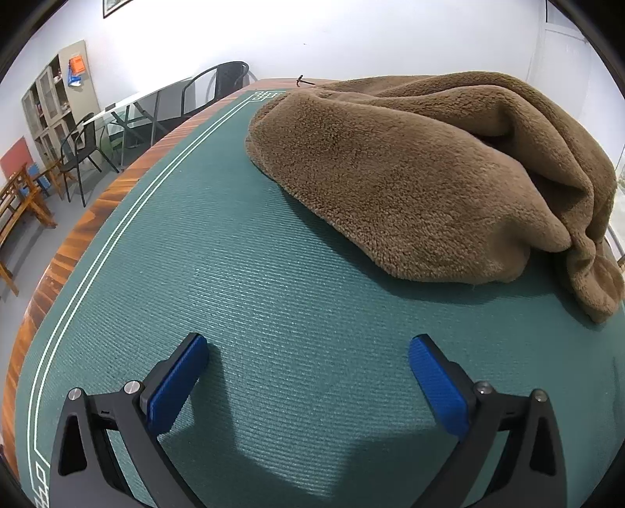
Tell me the distance from the camera to the spot at (239,308). Answer in cm. Leave out the unit.
Answer: 12.7
what depth is the spot at (358,196) at
Answer in cm. Leave out the unit.
Answer: 11.9
Give me the range from the camera to the spot at (209,416). Answer in cm. Leave out the unit.
Answer: 9.1
Which has more distance from the camera: the spot at (270,467) or the spot at (133,431)?
Answer: spot at (270,467)
What distance separates the spot at (133,431) from the spot at (270,467)? Answer in cm. Leave out the unit.
Answer: 6.6
